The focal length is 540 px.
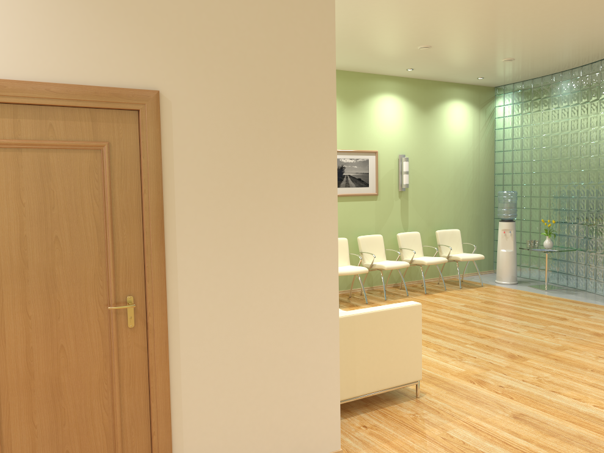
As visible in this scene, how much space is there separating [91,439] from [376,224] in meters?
6.40

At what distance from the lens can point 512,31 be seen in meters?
6.11

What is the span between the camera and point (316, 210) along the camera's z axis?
3.11 m

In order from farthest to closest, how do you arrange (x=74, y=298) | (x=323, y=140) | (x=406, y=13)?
(x=406, y=13) > (x=323, y=140) > (x=74, y=298)

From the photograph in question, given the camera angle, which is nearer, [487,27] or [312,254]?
[312,254]

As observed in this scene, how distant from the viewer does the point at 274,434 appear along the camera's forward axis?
305 centimetres

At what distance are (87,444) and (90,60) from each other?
1.79m

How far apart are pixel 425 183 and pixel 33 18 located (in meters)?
7.38

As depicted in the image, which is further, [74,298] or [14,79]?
[74,298]

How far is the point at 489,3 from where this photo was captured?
16.9 feet

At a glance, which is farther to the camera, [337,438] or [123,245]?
[337,438]

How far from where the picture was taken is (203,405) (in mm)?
2830

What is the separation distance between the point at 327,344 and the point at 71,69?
199 centimetres

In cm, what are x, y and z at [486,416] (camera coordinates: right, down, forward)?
(130, 134, 383)

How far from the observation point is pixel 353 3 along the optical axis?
16.7 feet

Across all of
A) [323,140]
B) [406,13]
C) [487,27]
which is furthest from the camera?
[487,27]

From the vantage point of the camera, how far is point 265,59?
290 centimetres

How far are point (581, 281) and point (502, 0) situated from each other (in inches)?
193

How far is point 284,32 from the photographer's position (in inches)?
116

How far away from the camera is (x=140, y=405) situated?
2.67 m

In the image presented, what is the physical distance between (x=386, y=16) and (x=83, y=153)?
3.98 metres

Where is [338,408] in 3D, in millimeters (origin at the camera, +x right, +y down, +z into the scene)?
(217, 1095, 3267)

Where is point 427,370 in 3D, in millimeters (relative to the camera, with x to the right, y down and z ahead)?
(1112, 1277, 4787)
